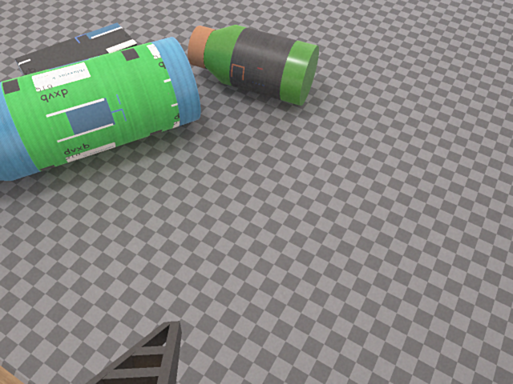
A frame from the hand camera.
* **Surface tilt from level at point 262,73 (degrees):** 68
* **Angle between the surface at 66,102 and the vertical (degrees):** 53
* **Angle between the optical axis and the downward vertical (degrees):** 37
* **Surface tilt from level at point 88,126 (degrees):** 70
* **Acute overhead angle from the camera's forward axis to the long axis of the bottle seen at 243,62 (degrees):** 71
